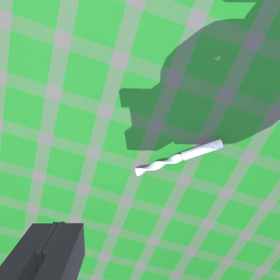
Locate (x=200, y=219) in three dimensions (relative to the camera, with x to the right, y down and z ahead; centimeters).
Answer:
(4.4, 5.7, 19.8)

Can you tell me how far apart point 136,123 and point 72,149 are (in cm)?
4.5

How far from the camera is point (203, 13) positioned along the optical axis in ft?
0.438

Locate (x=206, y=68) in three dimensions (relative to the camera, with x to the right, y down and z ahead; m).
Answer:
(0.036, -0.038, 0.146)

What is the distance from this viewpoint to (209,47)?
141 millimetres

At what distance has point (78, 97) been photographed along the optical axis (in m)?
0.159

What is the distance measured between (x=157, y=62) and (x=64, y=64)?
1.98 inches

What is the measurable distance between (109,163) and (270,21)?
0.120 m

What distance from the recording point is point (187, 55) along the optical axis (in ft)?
0.472

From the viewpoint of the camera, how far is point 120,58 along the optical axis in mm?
147

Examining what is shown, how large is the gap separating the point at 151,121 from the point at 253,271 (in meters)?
0.156

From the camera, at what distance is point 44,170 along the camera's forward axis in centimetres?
18.6

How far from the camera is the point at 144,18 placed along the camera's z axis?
137mm

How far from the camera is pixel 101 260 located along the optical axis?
226mm

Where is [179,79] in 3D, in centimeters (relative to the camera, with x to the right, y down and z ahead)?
(2.2, -3.3, 15.0)

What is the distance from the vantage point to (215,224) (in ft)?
0.652

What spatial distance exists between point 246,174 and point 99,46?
4.69 inches
